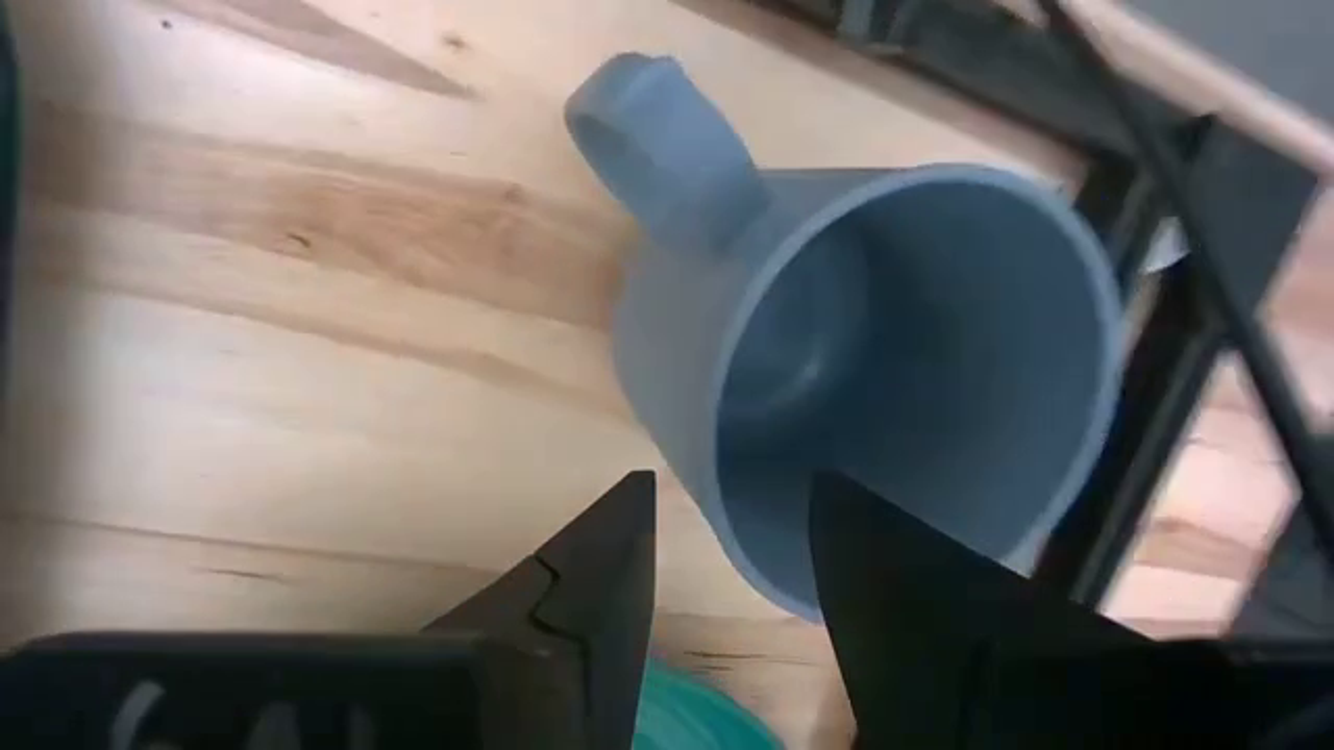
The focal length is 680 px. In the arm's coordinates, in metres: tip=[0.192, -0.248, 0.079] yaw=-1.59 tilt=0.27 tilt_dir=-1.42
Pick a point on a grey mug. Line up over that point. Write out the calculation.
Grey mug: pixel (868, 311)
Going straight down, the gripper lands at: (631, 358)
Offset right in the image ≈ 0.056 m
Offset up in the image ≈ 0.015 m
Image right, in the arm's axes = (cos(yaw), sin(yaw)) = (cos(-1.59), sin(-1.59)) = (-0.019, -1.000)
Image up, in the arm's axes = (-sin(yaw), cos(yaw)) = (1.000, -0.019)
Move = offset right × image right + offset up × image up = 0.056 × (-0.019, -1.000) + 0.015 × (1.000, -0.019) = (0.014, -0.056) m
Target = tip + move = (0.192, -0.248) + (0.014, -0.056) = (0.206, -0.304) m
Length of the move = √(0.014² + (-0.056)²) = 0.058 m
Lined up already (within 0.02 m)? 0.058 ≥ 0.02, so no
